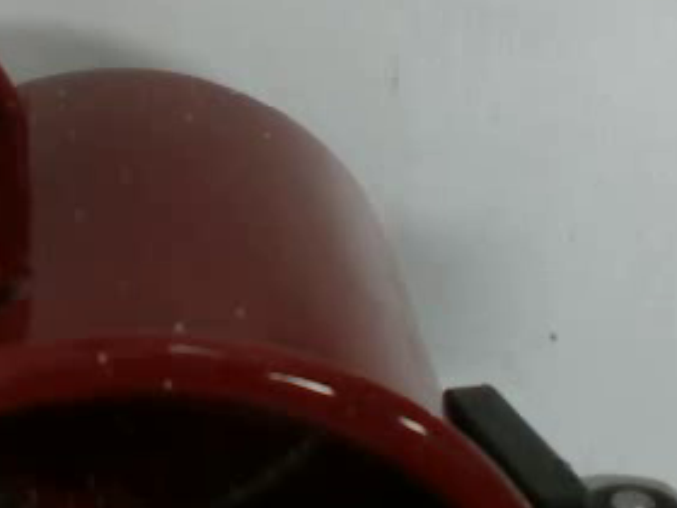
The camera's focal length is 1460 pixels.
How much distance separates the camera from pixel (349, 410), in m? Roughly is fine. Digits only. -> 0.13
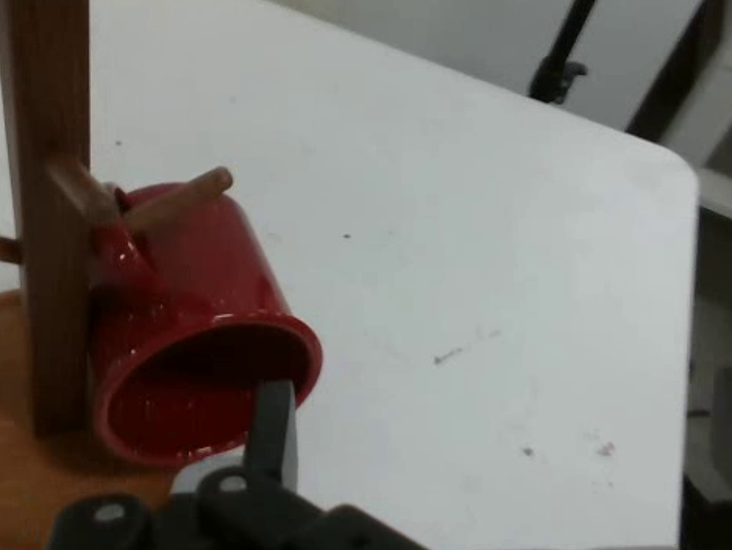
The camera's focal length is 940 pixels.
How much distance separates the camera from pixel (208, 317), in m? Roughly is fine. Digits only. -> 0.36
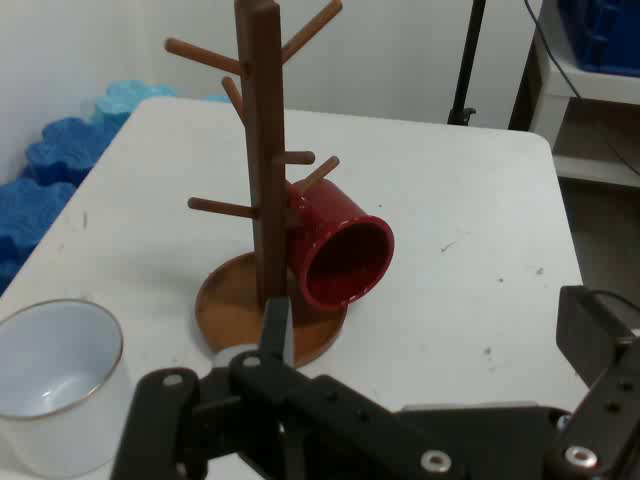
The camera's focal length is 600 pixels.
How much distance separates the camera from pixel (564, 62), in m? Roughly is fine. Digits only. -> 1.22
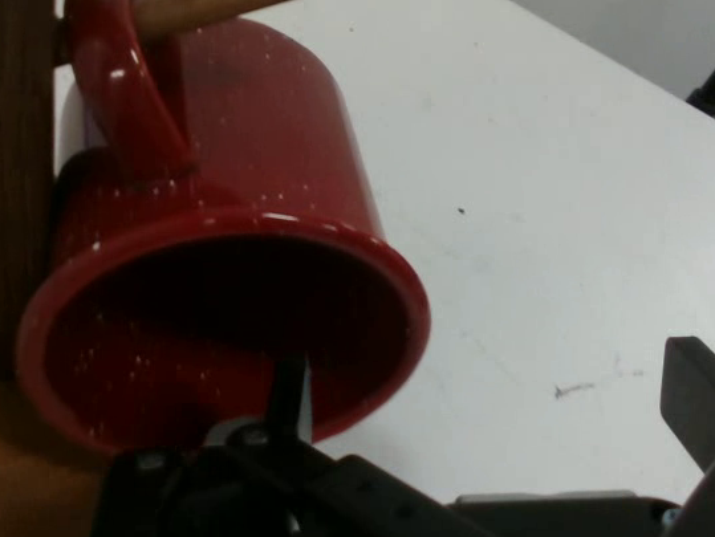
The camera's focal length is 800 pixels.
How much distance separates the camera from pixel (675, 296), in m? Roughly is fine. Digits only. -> 0.40
